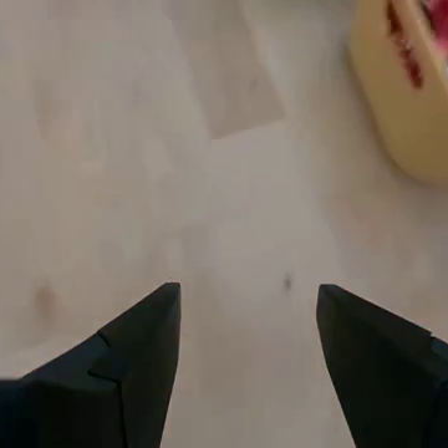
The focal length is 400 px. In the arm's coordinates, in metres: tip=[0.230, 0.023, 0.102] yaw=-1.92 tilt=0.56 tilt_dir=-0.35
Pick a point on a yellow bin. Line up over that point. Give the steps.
Yellow bin: at (444, 147)
Spot straight below the gripper: (231, 301)
Error right in the image ≈ 0.099 m
Error up in the image ≈ 0.070 m
Image right, in the arm's axes = (cos(yaw), sin(yaw)) = (cos(-1.92), sin(-1.92)) = (-0.342, -0.940)
Image up, in the arm's axes = (-sin(yaw), cos(yaw)) = (0.940, -0.342)
Move = error right * image right + error up * image up = 0.099 * (-0.342, -0.940) + 0.070 * (0.940, -0.342) = (0.032, -0.117) m
New position = tip + move = (0.230, 0.023) + (0.032, -0.117) = (0.262, -0.094) m
Distance to move = sqrt(0.032^2 + (-0.117)^2) = 0.121 m
Lined up already (within 0.02 m)? 0.121 >= 0.02, so no
